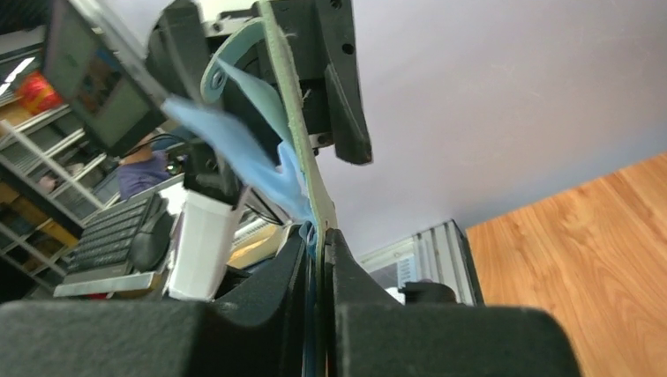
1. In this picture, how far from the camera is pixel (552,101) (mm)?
614 millimeters
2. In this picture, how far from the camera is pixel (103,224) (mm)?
725 millimeters
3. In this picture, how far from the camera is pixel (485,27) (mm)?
565 millimeters
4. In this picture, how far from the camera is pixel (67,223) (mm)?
3877 millimeters
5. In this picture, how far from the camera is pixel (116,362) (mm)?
31 millimeters
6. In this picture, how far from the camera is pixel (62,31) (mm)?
534 millimeters
